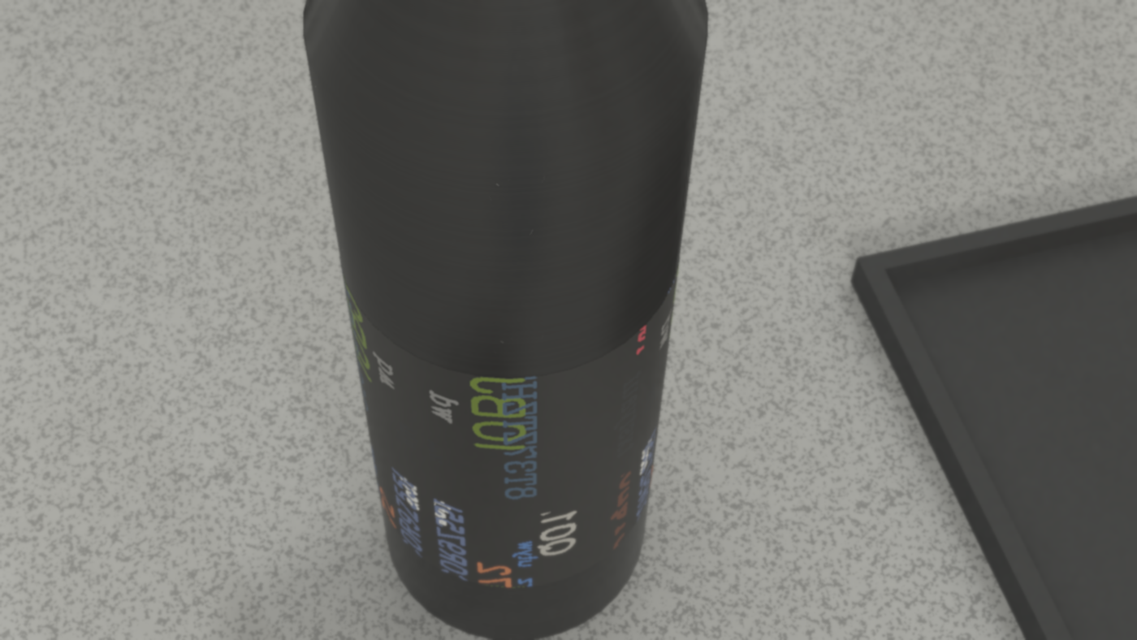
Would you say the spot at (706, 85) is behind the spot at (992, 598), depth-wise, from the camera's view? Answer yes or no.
yes
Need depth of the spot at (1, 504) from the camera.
52.2 centimeters
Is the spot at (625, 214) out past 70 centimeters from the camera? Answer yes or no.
no
